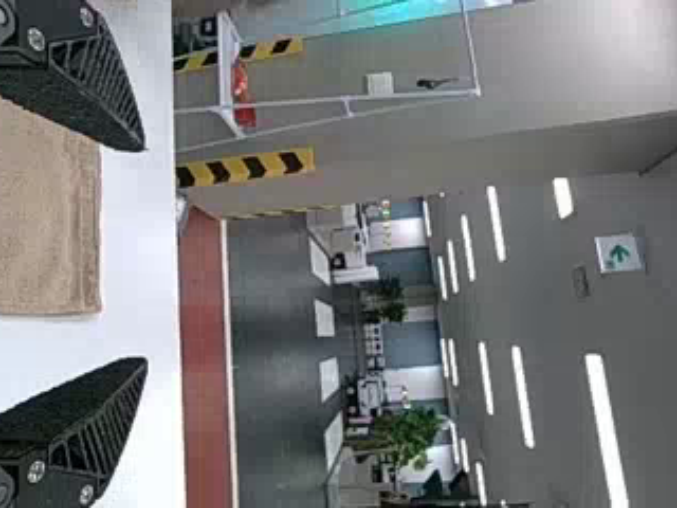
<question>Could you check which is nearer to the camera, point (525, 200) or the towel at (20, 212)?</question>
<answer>the towel at (20, 212)</answer>
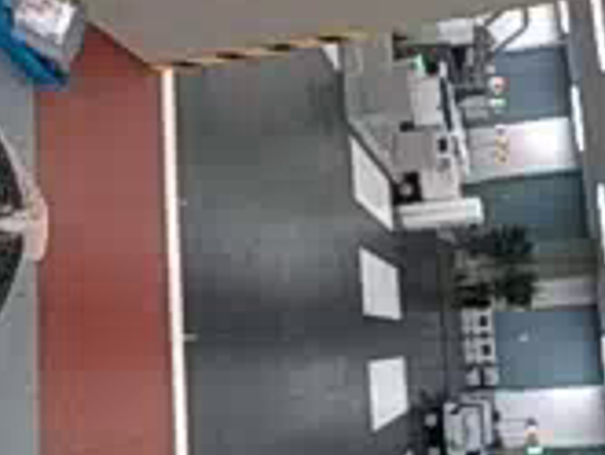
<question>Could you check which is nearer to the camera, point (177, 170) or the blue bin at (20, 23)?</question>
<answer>the blue bin at (20, 23)</answer>
